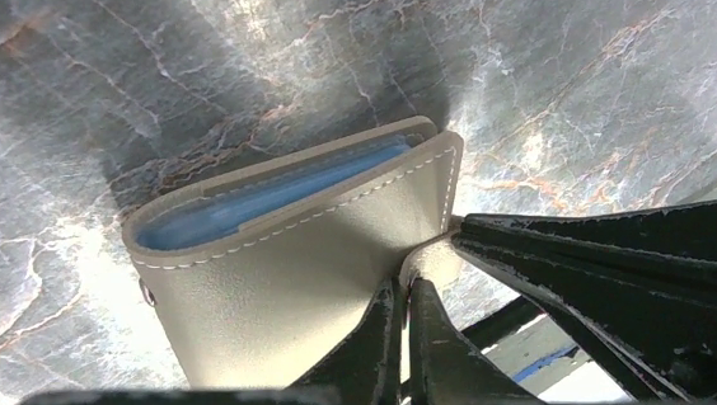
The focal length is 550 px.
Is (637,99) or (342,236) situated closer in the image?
(342,236)

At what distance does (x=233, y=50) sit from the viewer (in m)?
0.10

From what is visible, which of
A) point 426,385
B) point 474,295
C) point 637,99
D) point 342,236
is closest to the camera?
point 426,385

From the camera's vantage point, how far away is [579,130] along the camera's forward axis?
17.6 centimetres

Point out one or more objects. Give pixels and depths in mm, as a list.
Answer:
- card holder (286, 265): 122 mm

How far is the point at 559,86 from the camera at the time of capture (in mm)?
156

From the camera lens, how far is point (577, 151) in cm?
18.4

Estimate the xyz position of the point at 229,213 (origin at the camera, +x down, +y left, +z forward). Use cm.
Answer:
(0.2, 2.6, 11.4)

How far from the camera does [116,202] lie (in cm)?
11.3

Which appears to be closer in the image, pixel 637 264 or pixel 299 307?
pixel 637 264

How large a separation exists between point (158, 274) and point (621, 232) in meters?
0.09

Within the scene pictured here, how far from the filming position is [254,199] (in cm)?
11.6

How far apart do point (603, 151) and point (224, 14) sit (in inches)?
5.79

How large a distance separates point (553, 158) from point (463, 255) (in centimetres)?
5.6

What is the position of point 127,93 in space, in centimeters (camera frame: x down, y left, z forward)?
(-1.9, 3.9, 10.0)

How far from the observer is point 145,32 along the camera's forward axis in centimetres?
9.5

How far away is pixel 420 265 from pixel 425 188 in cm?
2.6

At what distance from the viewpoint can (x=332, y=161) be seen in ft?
0.41
